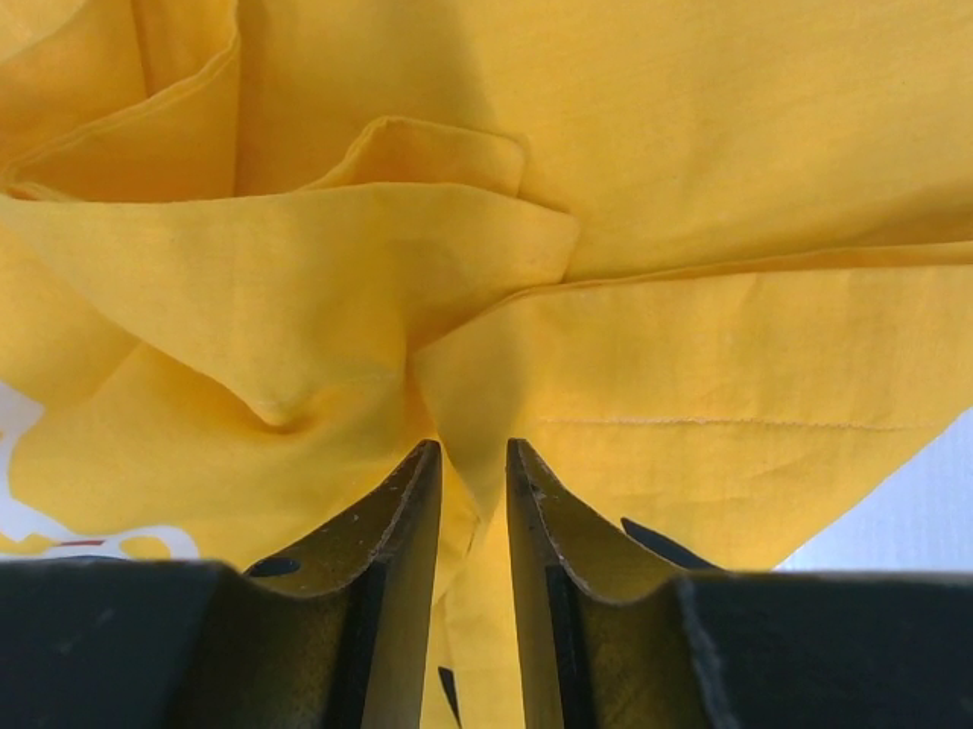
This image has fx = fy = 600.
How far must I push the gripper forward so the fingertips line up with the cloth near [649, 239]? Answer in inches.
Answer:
Roughly 1.8 in
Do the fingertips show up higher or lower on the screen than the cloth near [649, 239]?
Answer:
Lower
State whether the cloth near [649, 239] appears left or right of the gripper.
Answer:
Right
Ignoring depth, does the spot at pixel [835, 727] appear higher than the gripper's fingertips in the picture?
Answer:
No
